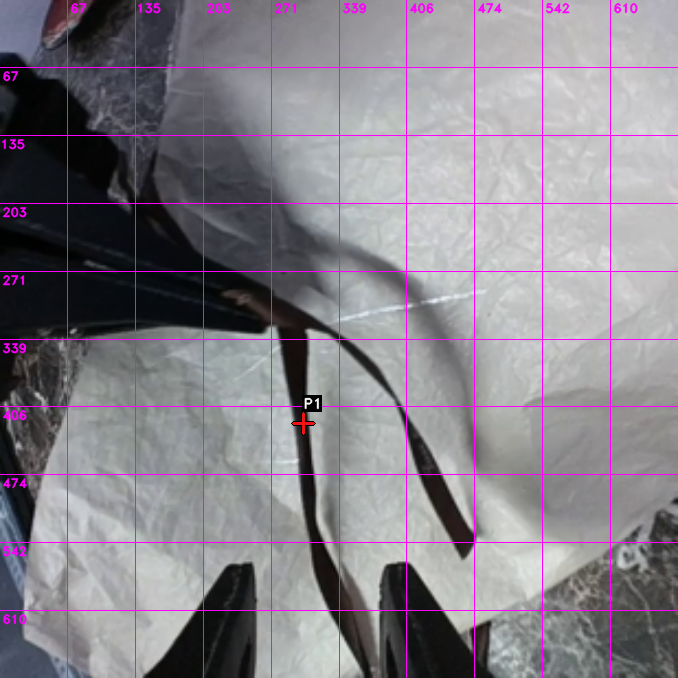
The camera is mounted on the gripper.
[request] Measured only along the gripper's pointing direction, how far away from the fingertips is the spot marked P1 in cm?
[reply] 5.7 cm
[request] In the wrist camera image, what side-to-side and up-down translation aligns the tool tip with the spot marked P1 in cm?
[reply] Left: 0.5 cm and up: 0.2 cm
